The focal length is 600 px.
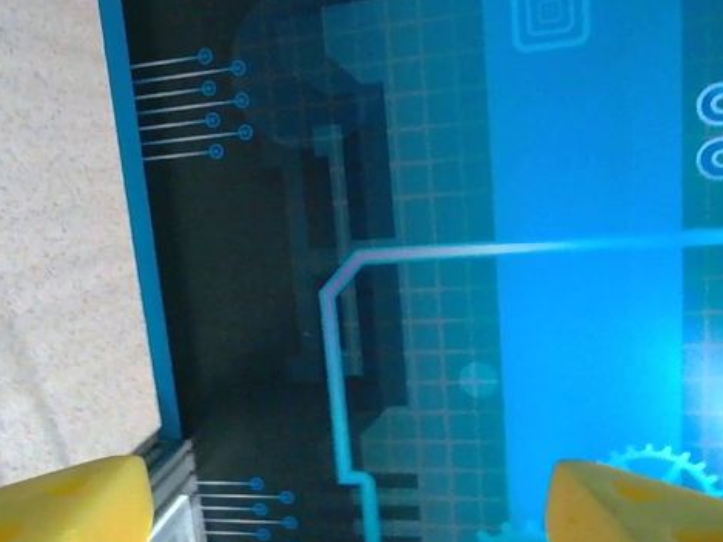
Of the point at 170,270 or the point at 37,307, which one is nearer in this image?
the point at 37,307

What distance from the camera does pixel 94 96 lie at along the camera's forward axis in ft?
2.045

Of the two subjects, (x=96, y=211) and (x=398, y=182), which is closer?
(x=96, y=211)

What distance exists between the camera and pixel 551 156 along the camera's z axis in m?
0.650

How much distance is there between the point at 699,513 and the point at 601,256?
0.627 m

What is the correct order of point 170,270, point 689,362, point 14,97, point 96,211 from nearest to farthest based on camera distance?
point 14,97
point 96,211
point 689,362
point 170,270

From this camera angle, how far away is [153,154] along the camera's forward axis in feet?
2.379

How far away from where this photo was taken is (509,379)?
70.1 cm

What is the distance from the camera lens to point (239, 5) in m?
0.678

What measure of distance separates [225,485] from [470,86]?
1.915 feet

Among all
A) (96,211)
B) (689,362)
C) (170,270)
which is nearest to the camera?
(96,211)

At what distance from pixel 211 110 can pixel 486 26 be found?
1.062ft

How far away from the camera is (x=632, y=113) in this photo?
2.064ft

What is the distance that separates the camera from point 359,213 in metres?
0.695

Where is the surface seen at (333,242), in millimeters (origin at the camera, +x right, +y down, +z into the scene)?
(-33, -34, 706)

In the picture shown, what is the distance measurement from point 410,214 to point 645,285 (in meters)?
0.264

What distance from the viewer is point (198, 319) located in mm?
754

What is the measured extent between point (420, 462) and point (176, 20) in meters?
0.604

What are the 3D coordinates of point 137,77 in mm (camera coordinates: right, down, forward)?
(-270, -234, 712)

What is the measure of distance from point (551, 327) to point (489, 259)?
0.103 m

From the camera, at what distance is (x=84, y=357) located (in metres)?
0.583

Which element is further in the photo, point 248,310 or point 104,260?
point 248,310

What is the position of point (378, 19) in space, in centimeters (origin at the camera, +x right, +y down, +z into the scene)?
(1.8, -27.6, 65.4)
